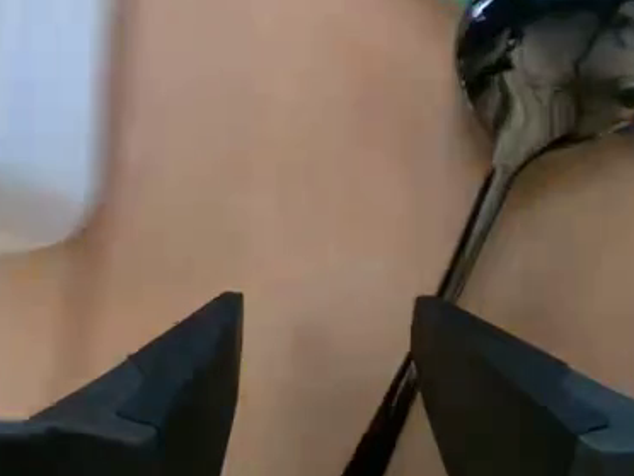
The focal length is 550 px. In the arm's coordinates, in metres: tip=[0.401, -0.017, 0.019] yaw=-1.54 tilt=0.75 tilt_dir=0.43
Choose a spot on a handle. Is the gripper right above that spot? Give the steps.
Handle: at (401, 410)
Where the gripper would land: (351, 334)
Gap right in the picture ≈ 0.011 m
Gap up in the picture ≈ -0.016 m
Picture right, in the arm's axes = (cos(yaw), sin(yaw)) = (cos(-1.54), sin(-1.54)) = (0.031, -1.000)
Picture up, in the arm's axes = (-sin(yaw), cos(yaw)) = (1.000, 0.031)
Move = gap right × picture right + gap up × picture up = 0.011 × (0.031, -1.000) + (-0.016) × (1.000, 0.031) = (-0.016, -0.011) m
Target = tip + move = (0.401, -0.017) + (-0.016, -0.011) = (0.385, -0.028) m
Distance to move = √((-0.016)² + (-0.011)²) = 0.019 m
Lined up (within 0.02 m)? 0.019 < 0.02, so yes
